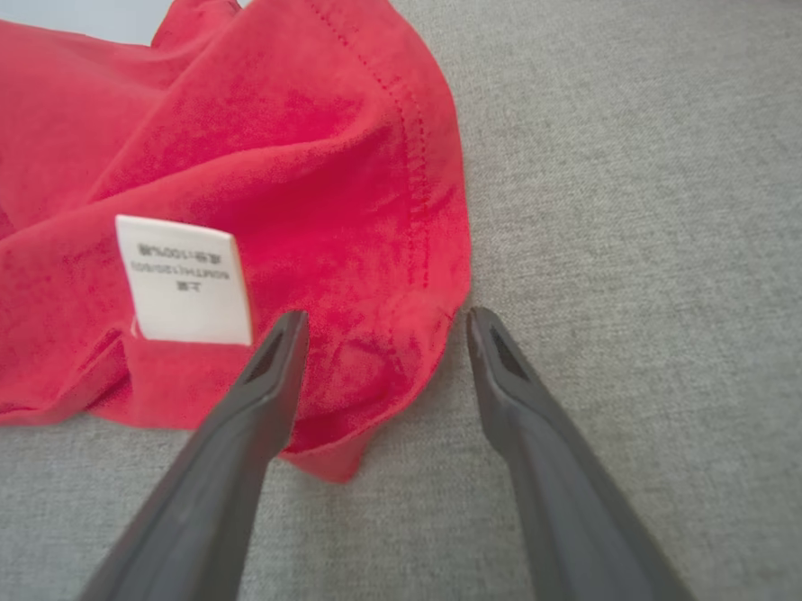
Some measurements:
**0.54 inches of clearance, enough for the label?
1: Yes
2: No**
2

**What distance separates the label from the camera?
1: 6.5 inches
2: 10.7 inches
3: 4.0 inches
4: 2.4 inches**
3

